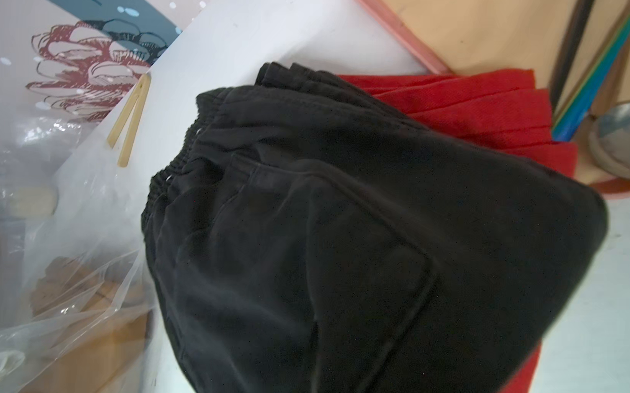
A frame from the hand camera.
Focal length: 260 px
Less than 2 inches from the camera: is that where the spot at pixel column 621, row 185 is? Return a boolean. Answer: False
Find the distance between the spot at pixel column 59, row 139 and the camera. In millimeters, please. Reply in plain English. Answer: From the lens, the spot at pixel column 59, row 139 is about 556 millimeters away.
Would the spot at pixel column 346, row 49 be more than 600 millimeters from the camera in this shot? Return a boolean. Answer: False
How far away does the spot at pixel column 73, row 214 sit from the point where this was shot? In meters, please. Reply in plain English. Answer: From where the picture was taken, the spot at pixel column 73, row 214 is about 0.512 meters away.
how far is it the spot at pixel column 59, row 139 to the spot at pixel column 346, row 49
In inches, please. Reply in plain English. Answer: Measured point to point, the spot at pixel column 59, row 139 and the spot at pixel column 346, row 49 are 24.6 inches apart.
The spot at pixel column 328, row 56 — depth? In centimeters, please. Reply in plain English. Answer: Relative to the camera, the spot at pixel column 328, row 56 sits at a depth of 25.0 centimeters.
